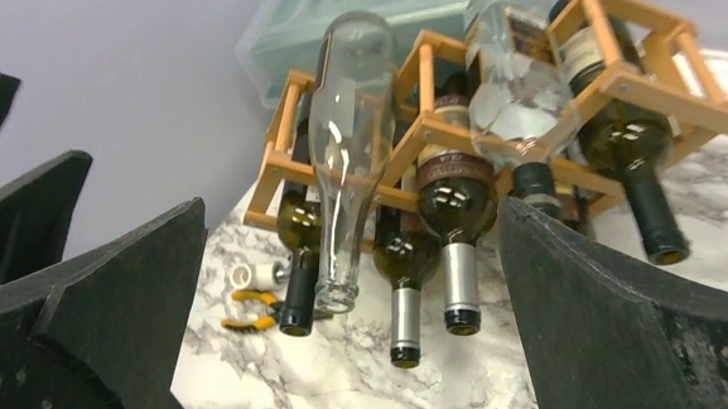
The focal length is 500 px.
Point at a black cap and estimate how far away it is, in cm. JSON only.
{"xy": [463, 321], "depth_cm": 37.5}
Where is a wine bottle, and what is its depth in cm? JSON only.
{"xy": [408, 251], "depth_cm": 50.3}
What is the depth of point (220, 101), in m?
0.793
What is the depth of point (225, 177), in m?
0.830
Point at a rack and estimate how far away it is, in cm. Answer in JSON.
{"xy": [708, 115], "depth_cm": 37.7}
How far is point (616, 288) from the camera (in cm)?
8.1
